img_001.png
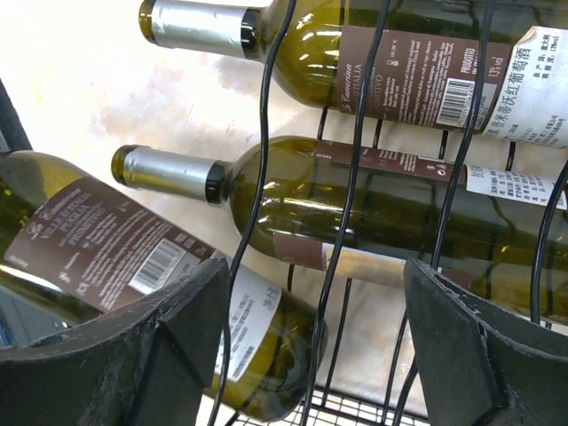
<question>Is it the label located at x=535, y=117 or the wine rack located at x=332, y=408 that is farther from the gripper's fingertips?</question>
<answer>The wine rack</answer>
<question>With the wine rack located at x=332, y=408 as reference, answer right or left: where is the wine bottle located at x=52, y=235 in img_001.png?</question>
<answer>Left</answer>
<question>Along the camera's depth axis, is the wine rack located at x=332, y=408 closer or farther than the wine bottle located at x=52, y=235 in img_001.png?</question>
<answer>Farther</answer>
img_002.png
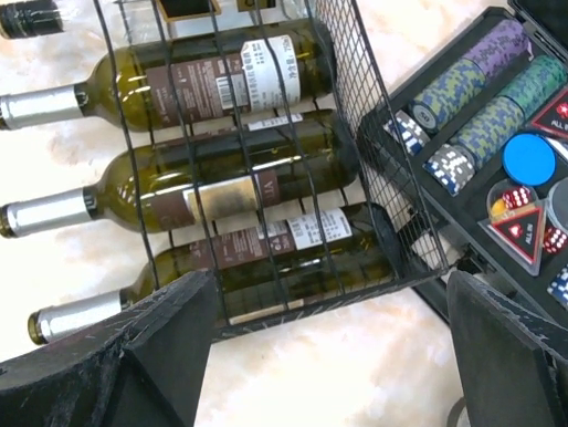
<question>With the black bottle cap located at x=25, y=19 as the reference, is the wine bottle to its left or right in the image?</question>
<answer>Right</answer>
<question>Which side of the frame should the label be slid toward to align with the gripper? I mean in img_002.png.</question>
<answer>Right</answer>
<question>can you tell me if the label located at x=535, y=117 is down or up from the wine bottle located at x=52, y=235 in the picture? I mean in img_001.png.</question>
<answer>Up</answer>
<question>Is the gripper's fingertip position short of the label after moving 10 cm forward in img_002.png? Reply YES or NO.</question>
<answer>YES</answer>
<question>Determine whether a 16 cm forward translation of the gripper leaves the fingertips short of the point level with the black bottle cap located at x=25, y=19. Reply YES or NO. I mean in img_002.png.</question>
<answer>YES</answer>
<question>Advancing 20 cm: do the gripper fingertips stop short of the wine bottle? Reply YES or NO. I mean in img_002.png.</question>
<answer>YES</answer>
